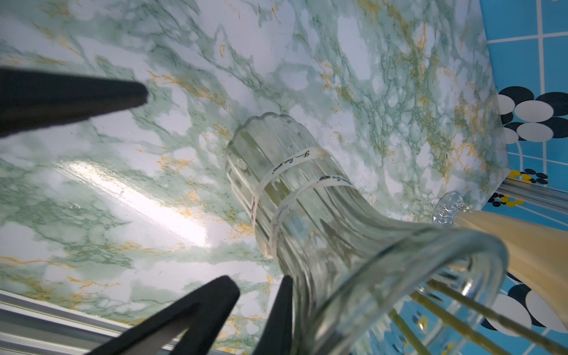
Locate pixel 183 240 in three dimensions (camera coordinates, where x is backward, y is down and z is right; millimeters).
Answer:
(-258, 81, -145)

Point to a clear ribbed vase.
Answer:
(291, 184)

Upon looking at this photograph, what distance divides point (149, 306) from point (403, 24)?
0.523m

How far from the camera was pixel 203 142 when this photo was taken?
237 millimetres

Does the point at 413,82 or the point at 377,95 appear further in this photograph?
the point at 413,82

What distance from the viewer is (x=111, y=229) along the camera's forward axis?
223 millimetres

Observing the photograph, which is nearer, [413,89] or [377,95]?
[377,95]

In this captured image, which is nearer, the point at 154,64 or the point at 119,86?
the point at 119,86

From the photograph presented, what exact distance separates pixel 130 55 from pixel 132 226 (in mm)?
171

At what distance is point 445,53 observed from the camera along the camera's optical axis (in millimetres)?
352

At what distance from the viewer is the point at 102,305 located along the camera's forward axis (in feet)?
0.789

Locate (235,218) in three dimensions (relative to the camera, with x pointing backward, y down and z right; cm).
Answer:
(-27.9, 5.9, -8.4)

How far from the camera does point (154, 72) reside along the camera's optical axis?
202 millimetres

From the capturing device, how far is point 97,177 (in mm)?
206

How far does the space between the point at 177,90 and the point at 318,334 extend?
241mm

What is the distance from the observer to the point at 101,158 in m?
0.204

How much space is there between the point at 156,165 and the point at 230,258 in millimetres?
155

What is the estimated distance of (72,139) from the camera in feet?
0.628
